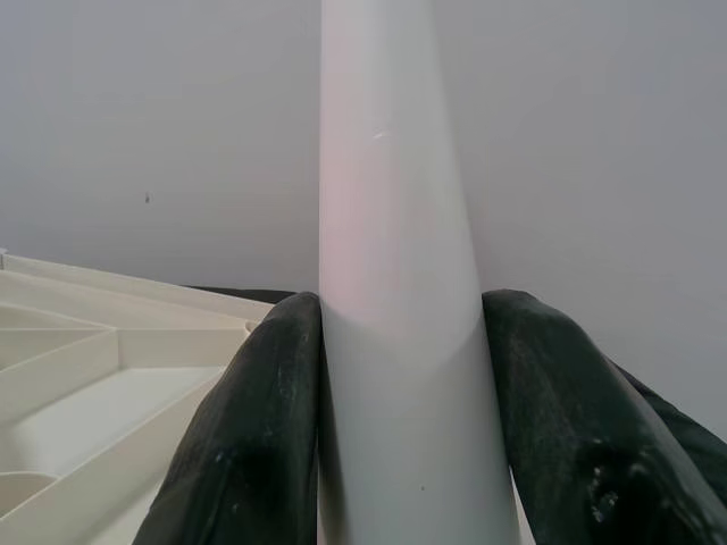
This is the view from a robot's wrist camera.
measured depth of point (433, 471) (mm): 74
point-to-point distance point (35, 401)–point (581, 346) (mm): 328
depth at point (35, 401) (mm): 282
